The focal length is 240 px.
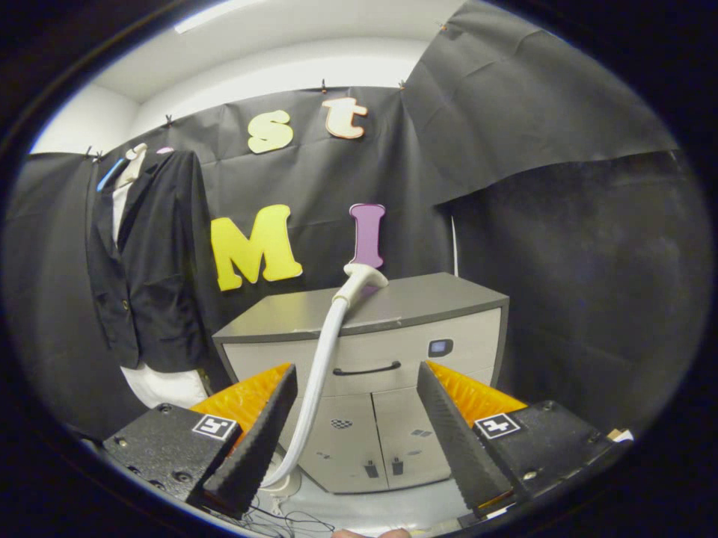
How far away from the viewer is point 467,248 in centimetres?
81.3

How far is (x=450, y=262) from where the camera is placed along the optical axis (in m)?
0.907

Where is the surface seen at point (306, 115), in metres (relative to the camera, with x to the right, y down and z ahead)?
(-0.228, -0.763, 0.815)

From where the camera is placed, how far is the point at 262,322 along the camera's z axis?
420 millimetres

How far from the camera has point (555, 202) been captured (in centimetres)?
40.0

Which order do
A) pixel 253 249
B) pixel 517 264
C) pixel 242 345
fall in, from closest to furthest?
pixel 242 345 < pixel 517 264 < pixel 253 249

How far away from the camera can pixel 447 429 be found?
0.268 feet

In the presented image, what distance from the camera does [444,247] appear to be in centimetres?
89.7

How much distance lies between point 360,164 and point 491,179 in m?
0.534

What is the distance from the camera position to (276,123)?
31.47 inches

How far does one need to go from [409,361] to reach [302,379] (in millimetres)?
187

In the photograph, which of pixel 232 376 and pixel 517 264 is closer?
pixel 232 376

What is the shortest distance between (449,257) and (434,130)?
1.849 feet

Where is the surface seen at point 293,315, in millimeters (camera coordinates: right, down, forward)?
(-128, 104, 452)

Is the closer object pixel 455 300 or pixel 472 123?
pixel 455 300

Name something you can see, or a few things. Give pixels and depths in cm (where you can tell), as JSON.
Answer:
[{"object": "grey cabinet", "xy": [398, 351], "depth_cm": 37.0}, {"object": "white shirt", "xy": [163, 385]}, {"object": "dark jacket", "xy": [148, 261]}, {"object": "white steamer hose", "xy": [322, 359], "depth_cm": 31.3}]

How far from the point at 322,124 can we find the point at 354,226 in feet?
1.758

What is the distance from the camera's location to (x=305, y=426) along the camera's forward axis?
0.249 metres
